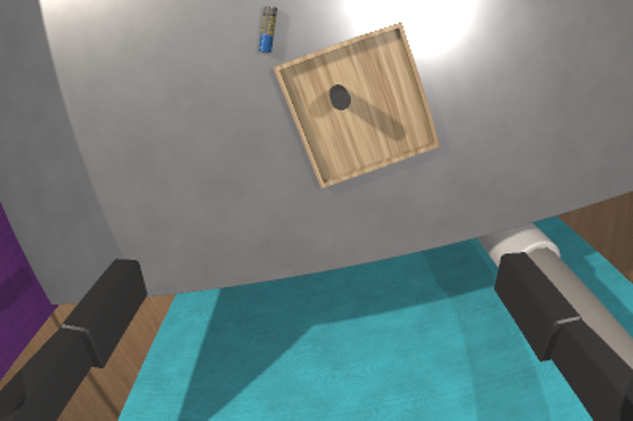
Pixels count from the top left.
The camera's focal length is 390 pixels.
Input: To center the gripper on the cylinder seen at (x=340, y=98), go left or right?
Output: Right
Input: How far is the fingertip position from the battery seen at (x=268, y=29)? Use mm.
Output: About 345 millimetres
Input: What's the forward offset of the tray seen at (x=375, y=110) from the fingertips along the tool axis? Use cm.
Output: About 34.5 centimetres
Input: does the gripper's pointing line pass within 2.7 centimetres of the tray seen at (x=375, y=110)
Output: No
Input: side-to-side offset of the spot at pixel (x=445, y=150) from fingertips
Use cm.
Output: 15.6 centimetres right
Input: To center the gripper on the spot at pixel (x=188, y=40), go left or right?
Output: Left
